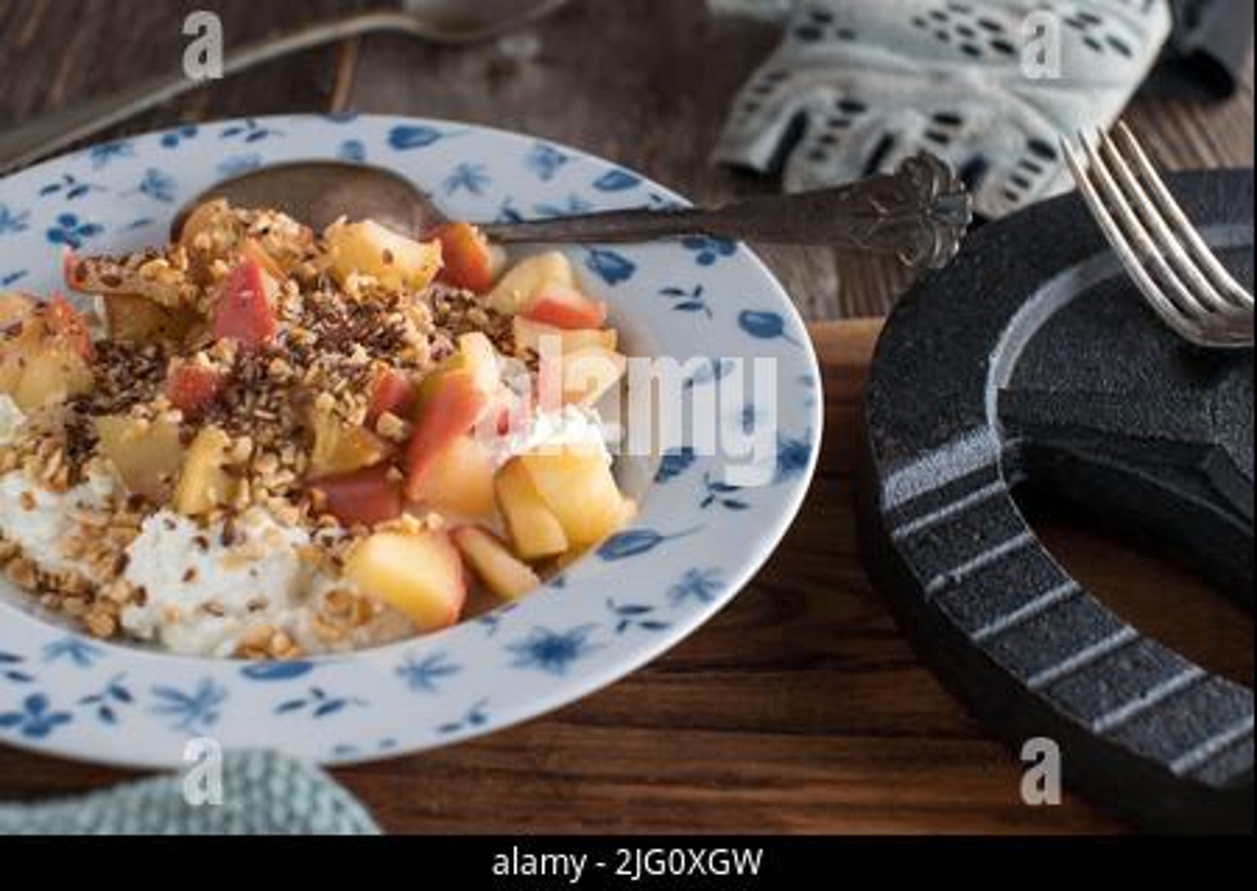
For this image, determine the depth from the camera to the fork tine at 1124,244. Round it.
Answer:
Approx. 25 inches
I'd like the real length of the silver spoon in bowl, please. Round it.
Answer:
Approx. 7 inches
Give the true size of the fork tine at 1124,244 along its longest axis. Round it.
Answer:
Approx. 2 inches
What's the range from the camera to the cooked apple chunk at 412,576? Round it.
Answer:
Approx. 22 inches
